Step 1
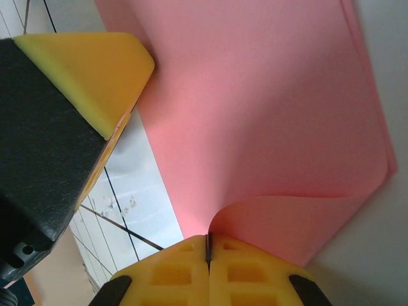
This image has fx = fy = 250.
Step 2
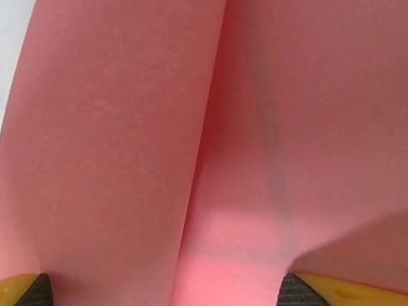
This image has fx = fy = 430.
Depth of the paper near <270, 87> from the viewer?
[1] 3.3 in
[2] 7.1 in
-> [1] 3.3 in
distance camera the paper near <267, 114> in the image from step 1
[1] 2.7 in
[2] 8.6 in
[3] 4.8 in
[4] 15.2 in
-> [1] 2.7 in
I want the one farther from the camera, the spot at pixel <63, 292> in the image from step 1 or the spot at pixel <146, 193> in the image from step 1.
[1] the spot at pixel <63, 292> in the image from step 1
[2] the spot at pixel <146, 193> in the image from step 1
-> [1] the spot at pixel <63, 292> in the image from step 1
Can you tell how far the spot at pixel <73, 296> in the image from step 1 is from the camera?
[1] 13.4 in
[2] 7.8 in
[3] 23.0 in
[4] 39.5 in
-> [3] 23.0 in
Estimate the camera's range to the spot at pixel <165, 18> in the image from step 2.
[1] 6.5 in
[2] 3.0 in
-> [2] 3.0 in
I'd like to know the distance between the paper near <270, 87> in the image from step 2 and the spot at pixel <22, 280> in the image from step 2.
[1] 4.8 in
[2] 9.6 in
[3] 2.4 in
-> [3] 2.4 in
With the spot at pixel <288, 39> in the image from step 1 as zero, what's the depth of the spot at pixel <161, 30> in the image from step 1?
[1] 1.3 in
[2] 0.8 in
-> [1] 1.3 in
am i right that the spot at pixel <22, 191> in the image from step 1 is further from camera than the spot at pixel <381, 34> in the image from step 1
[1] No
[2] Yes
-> [2] Yes
